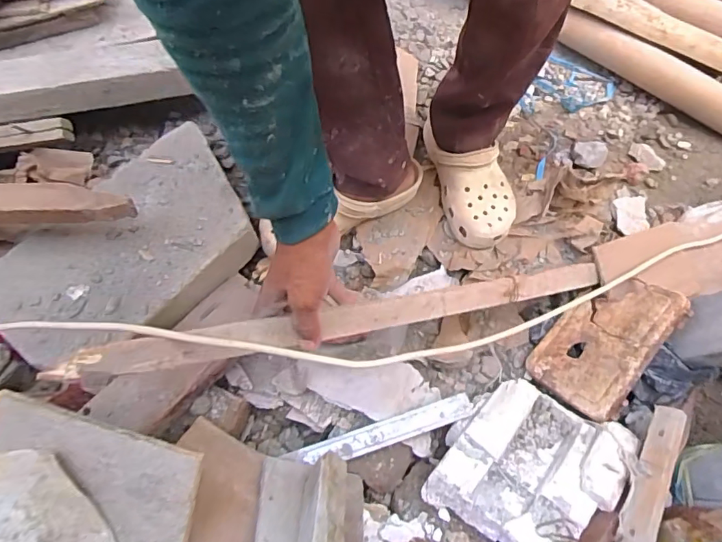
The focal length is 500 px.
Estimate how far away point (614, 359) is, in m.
0.624
